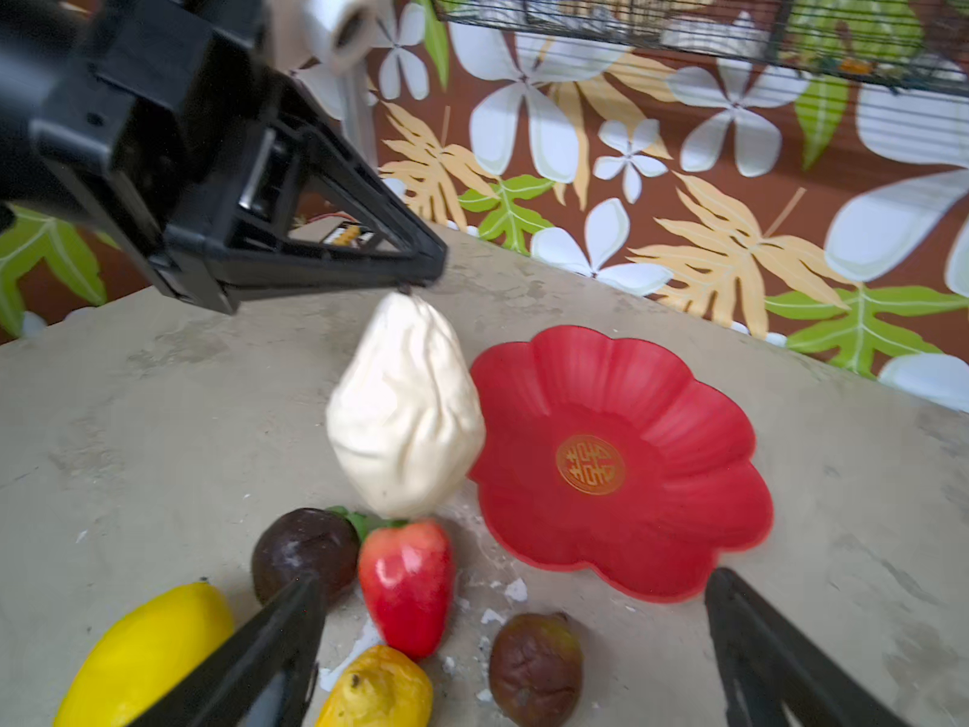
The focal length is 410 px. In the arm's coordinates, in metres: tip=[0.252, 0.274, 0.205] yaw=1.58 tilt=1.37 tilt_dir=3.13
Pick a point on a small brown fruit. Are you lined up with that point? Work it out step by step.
Small brown fruit: at (534, 661)
Spot straight below the gripper: below the image
Offset right in the image ~ 0.023 m
Offset up in the image ~ 0.035 m
Image right, in the arm's axes = (cos(yaw), sin(yaw)) = (cos(1.58), sin(1.58)) = (-0.009, 1.000)
Image up, in the arm's axes = (-sin(yaw), cos(yaw)) = (-1.000, -0.009)
Move = offset right * image right + offset up * image up = 0.023 * (-0.009, 1.000) + 0.035 * (-1.000, -0.009) = (-0.035, 0.023) m
New position = tip + move = (0.252, 0.274) + (-0.035, 0.023) = (0.217, 0.297) m
Length of the move = sqrt((-0.035)**2 + 0.023**2) = 0.042 m
Lined up (within 0.02 m)? 0.042 >= 0.02, so no
